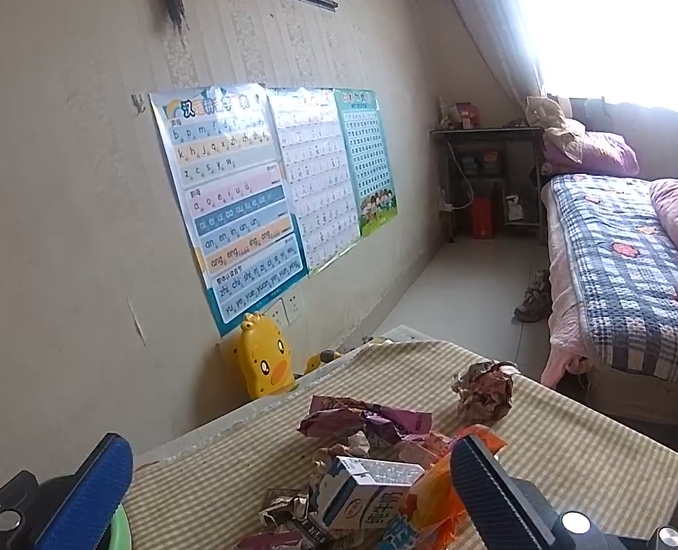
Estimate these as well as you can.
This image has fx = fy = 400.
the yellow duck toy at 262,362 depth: 0.900 m
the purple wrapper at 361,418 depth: 0.414 m
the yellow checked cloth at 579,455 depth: 0.352 m
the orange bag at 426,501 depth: 0.259 m
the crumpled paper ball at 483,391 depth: 0.438 m
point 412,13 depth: 2.210 m
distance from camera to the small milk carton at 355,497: 0.268 m
